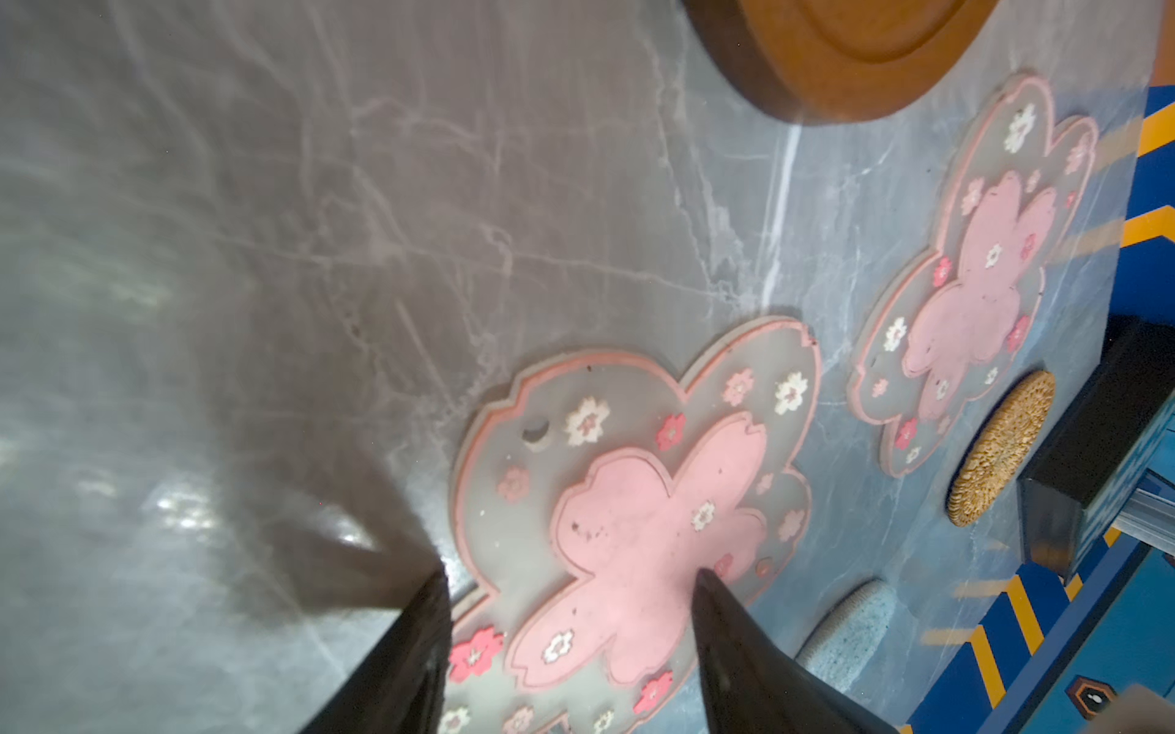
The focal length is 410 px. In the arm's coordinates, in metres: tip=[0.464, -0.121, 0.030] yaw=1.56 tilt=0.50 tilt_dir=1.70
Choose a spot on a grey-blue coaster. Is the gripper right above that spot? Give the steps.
Grey-blue coaster: pixel (849, 629)
Spot straight below the gripper: (543, 552)
Gap right in the picture ≈ 0.190 m
Gap up in the picture ≈ -0.143 m
Picture right, in the arm's axes = (cos(yaw), sin(yaw)) = (cos(1.56), sin(1.56)) = (0.011, 1.000)
Picture up, in the arm's axes = (-sin(yaw), cos(yaw)) = (-1.000, 0.011)
Move = gap right × picture right + gap up × picture up = 0.190 × (0.011, 1.000) + (-0.143) × (-1.000, 0.011) = (0.145, 0.188) m
New position = tip + move = (0.464, -0.121) + (0.145, 0.188) = (0.609, 0.067) m
Distance to move = √(0.145² + 0.188²) = 0.237 m
Lined up (within 0.02 m)? 0.237 ≥ 0.02, so no
